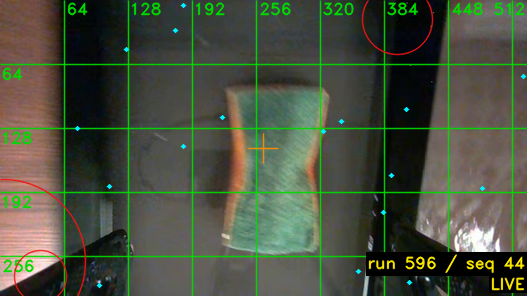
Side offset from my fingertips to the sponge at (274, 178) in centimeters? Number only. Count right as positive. 0.6
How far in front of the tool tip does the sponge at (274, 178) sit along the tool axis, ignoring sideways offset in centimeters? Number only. 5.8
